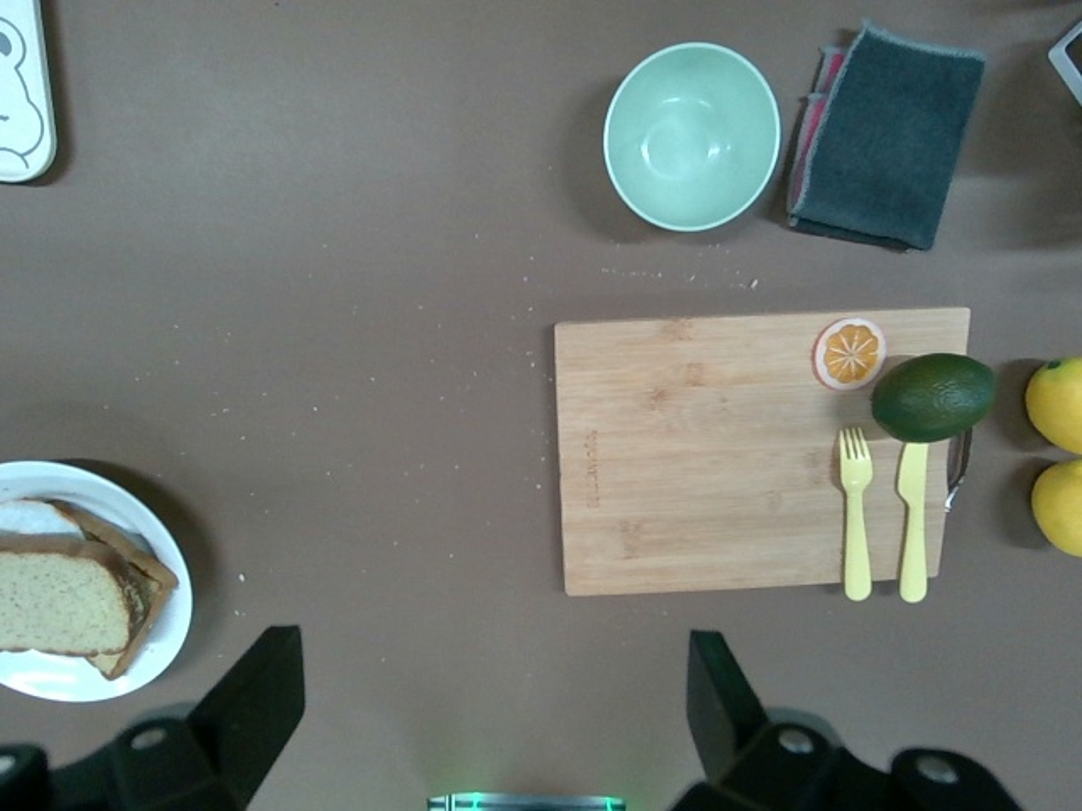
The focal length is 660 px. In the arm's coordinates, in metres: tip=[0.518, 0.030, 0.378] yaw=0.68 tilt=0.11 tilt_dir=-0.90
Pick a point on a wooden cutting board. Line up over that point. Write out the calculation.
Wooden cutting board: pixel (700, 423)
Spot straight below the gripper: (527, 375)
Offset right in the image ≈ 0.139 m
Offset up in the image ≈ -0.038 m
Image right, in the arm's axes = (cos(yaw), sin(yaw)) = (cos(0.68), sin(0.68)) = (0.778, 0.629)
Image up, in the arm's axes = (-sin(yaw), cos(yaw)) = (-0.629, 0.778)
Move = offset right · image right + offset up · image up = 0.139 · (0.778, 0.629) + (-0.038) · (-0.629, 0.778) = (0.132, 0.058) m
Goal = tip + move = (0.518, 0.030) + (0.132, 0.058) = (0.650, 0.088) m
Length of the move = √(0.132² + 0.058²) = 0.144 m
Lined up to begin with (within 0.02 m)? 0.144 ≥ 0.02, so no
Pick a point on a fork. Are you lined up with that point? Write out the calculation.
Fork: pixel (854, 455)
Spot straight below the gripper: (527, 375)
Offset right in the image ≈ 0.264 m
Offset up in the image ≈ -0.065 m
Image right, in the arm's axes = (cos(yaw), sin(yaw)) = (cos(0.68), sin(0.68)) = (0.778, 0.629)
Image up, in the arm's axes = (-sin(yaw), cos(yaw)) = (-0.629, 0.778)
Move = offset right · image right + offset up · image up = 0.264 · (0.778, 0.629) + (-0.065) · (-0.629, 0.778) = (0.246, 0.115) m
Goal = tip + move = (0.518, 0.030) + (0.246, 0.115) = (0.764, 0.145) m
Length of the move = √(0.246² + 0.115²) = 0.272 m
Lined up (within 0.02 m)? 0.272 ≥ 0.02, so no
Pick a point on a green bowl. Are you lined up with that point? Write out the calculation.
Green bowl: pixel (694, 125)
Spot straight below the gripper: (527, 375)
Offset right in the image ≈ 0.125 m
Offset up in the image ≈ 0.186 m
Image right, in the arm's axes = (cos(yaw), sin(yaw)) = (cos(0.68), sin(0.68)) = (0.778, 0.629)
Image up, in the arm's axes = (-sin(yaw), cos(yaw)) = (-0.629, 0.778)
Move = offset right · image right + offset up · image up = 0.125 · (0.778, 0.629) + 0.186 · (-0.629, 0.778) = (-0.020, 0.223) m
Goal = tip + move = (0.518, 0.030) + (-0.020, 0.223) = (0.498, 0.253) m
Length of the move = √((-0.020)² + 0.223²) = 0.224 m
Lined up (within 0.02 m)? 0.224 ≥ 0.02, so no
